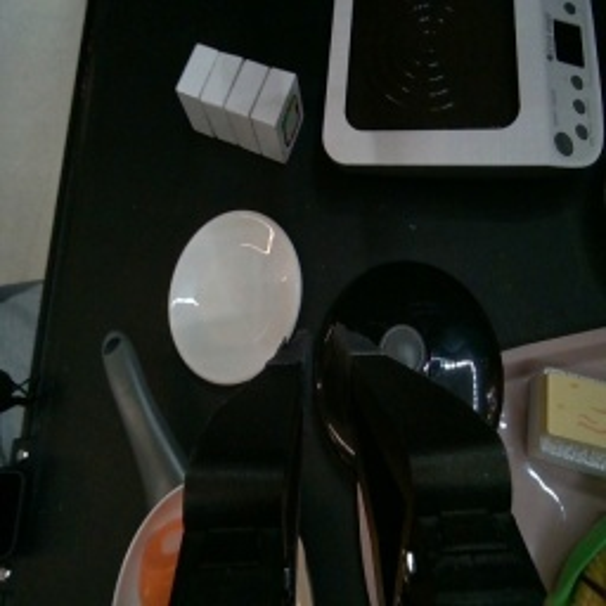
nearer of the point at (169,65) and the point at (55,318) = The point at (55,318)
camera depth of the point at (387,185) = 28.4 centimeters
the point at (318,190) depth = 29.2 centimeters
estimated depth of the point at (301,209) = 29.0 centimeters
